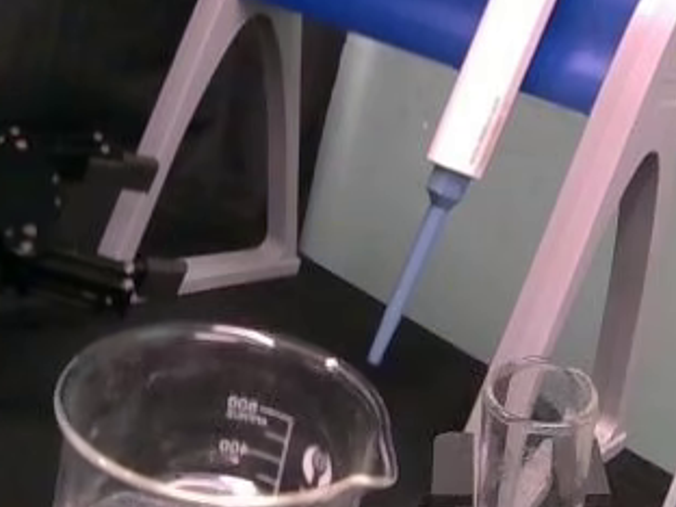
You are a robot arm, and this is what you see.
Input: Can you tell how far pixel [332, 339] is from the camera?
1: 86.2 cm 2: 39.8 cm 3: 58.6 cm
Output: 3
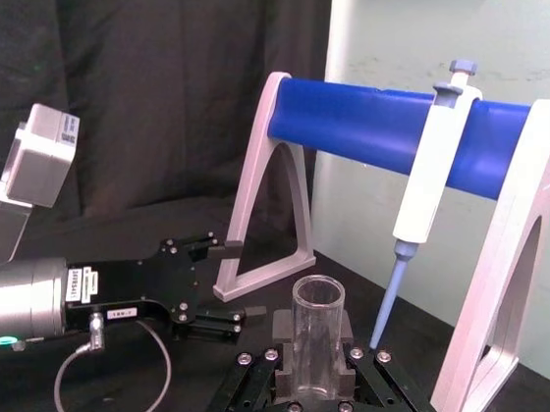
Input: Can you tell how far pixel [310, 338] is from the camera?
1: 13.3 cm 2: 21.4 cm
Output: 1
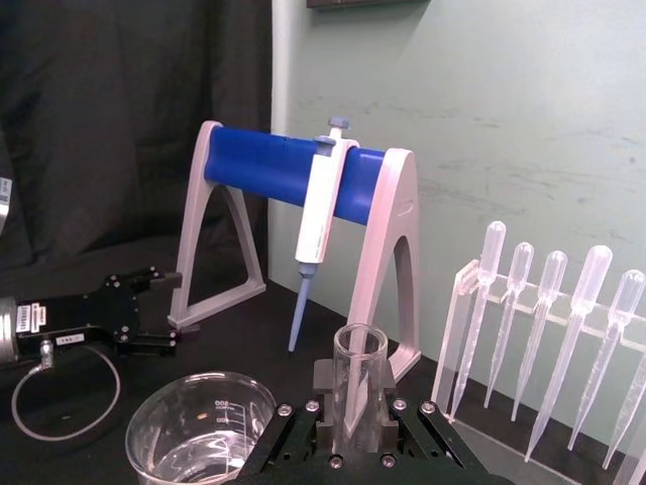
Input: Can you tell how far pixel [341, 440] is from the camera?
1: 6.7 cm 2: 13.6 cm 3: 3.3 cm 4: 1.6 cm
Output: 2
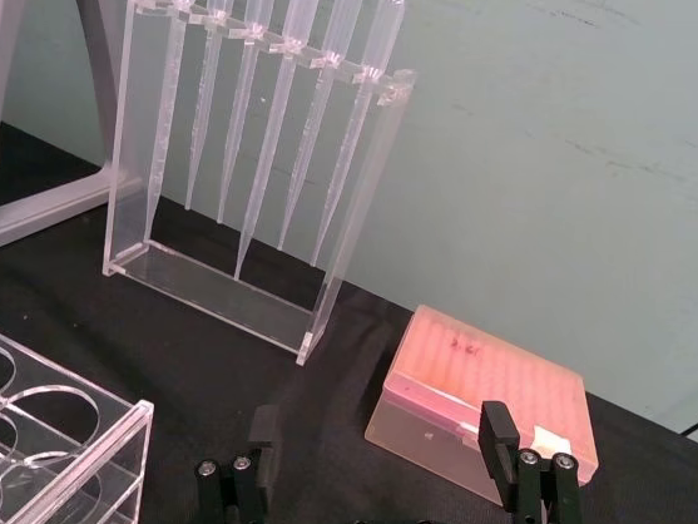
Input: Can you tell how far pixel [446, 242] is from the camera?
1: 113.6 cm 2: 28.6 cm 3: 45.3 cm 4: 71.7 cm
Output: 4
